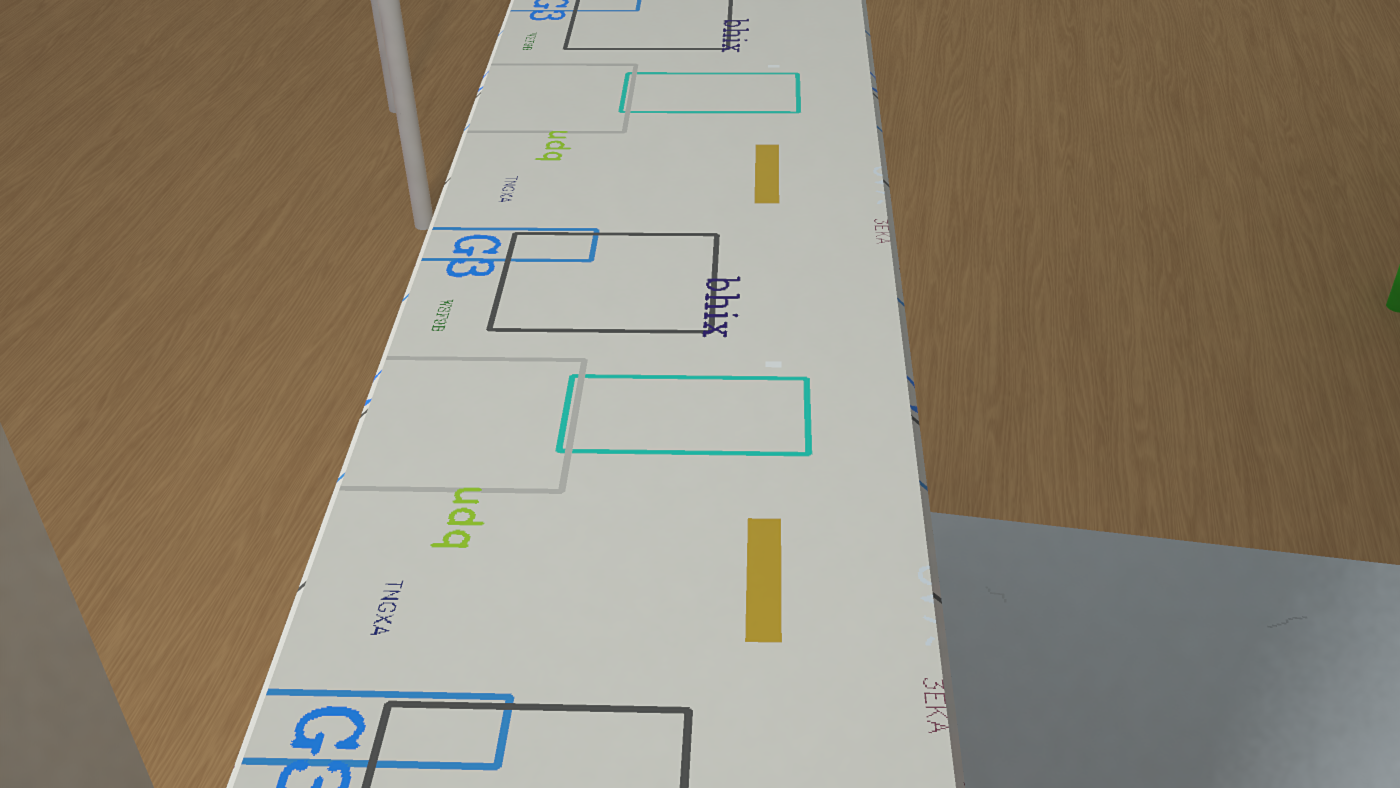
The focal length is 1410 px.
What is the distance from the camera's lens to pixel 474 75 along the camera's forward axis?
2.43 metres

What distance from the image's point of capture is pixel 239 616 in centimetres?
145.4

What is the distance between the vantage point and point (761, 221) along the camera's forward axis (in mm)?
160

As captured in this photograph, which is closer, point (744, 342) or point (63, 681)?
point (744, 342)

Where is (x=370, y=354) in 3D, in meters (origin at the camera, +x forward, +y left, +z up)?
(1.805, 0.421, 0.050)

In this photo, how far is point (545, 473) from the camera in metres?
0.13

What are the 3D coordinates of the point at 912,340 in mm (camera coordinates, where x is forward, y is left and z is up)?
(1808, -272, 68)

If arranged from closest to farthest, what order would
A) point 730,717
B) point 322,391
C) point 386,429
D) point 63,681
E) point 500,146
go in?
point 730,717 → point 386,429 → point 500,146 → point 63,681 → point 322,391

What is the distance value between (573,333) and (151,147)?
2.31 m

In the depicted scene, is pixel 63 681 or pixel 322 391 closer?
pixel 63 681

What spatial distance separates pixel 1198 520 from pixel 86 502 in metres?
1.24

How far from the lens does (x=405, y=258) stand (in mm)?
1981

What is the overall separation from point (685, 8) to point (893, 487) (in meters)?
0.11

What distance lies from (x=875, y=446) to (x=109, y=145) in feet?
7.77

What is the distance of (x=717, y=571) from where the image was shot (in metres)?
0.12

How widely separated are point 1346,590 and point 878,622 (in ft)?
0.83

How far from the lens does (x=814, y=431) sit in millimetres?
131

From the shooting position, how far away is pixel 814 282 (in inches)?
5.92

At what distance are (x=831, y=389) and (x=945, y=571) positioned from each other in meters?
0.20

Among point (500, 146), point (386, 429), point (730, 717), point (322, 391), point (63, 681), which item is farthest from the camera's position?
point (322, 391)

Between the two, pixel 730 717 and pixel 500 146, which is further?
pixel 500 146

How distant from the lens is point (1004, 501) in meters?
1.57

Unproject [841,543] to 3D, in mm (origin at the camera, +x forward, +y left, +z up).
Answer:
(119, -12, -13)
